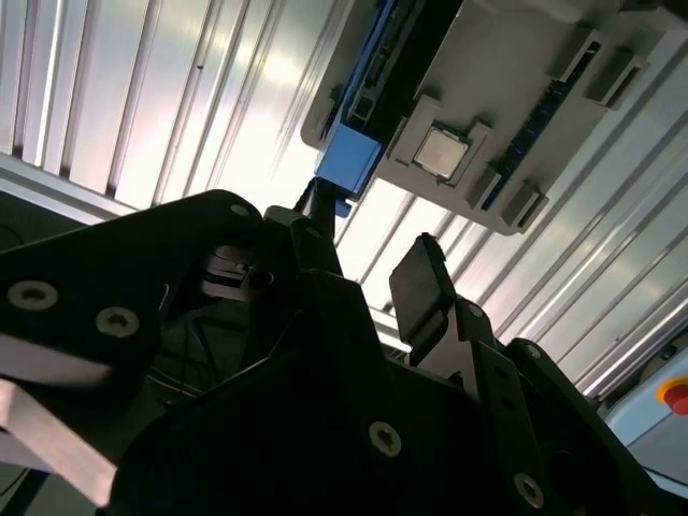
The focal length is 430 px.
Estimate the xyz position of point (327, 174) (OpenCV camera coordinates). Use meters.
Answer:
(-0.007, -0.037, 0.197)

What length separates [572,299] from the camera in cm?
42.5

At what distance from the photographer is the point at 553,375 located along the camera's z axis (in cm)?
10.9

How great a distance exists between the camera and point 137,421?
0.211ft

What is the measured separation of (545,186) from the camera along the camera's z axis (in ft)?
1.170

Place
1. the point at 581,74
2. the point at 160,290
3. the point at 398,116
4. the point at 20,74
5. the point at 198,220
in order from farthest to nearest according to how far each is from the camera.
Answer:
the point at 20,74 > the point at 581,74 > the point at 398,116 > the point at 198,220 > the point at 160,290

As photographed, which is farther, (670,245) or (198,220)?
(670,245)

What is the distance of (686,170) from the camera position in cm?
35.5

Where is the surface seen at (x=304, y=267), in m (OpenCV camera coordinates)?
(-0.009, 0.003, 0.099)

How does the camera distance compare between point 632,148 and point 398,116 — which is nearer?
point 398,116

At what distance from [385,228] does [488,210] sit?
9.2cm

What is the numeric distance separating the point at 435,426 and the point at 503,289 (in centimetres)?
36.8

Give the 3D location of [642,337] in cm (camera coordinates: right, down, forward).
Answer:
(31.7, 8.5, 44.5)

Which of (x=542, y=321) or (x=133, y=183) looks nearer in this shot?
(x=133, y=183)

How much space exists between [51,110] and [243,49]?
16.7 cm

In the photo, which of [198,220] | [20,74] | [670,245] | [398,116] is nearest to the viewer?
[198,220]

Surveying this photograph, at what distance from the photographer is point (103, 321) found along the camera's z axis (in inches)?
2.53

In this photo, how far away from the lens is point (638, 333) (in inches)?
17.33

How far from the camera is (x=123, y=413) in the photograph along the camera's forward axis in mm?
64

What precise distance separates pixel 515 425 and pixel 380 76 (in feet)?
0.486

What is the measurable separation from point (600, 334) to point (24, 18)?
1.906 ft

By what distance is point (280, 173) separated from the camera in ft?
1.195

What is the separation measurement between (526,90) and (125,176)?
335mm
